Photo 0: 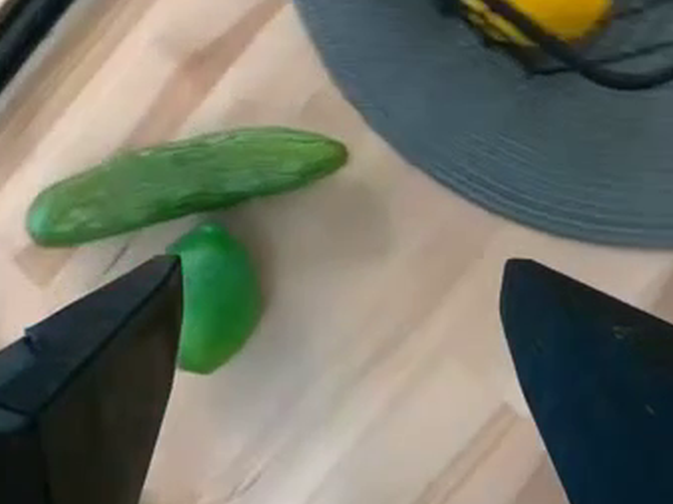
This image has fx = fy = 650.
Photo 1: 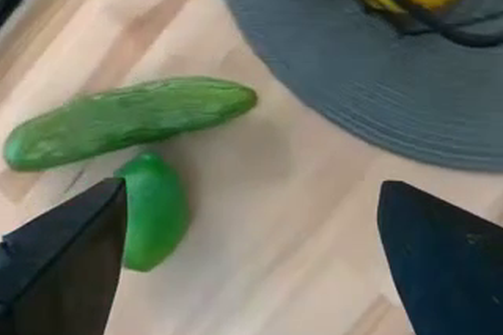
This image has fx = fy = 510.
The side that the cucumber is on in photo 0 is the left.
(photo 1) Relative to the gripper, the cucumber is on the left.
